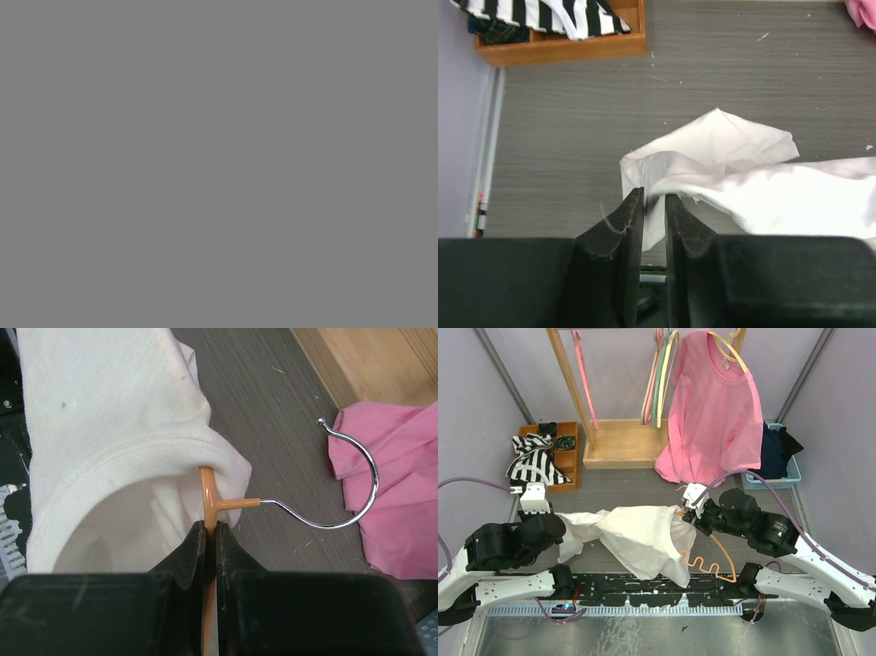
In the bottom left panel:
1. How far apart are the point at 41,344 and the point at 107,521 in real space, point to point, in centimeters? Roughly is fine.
Estimated: 11 centimeters.
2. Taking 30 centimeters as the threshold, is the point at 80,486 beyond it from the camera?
No
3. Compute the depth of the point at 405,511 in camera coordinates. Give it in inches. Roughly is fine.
The depth is 16 inches.
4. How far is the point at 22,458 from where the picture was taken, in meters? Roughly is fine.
That's 0.38 meters.
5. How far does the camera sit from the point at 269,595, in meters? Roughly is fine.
The depth is 0.03 meters.
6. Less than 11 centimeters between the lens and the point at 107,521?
No
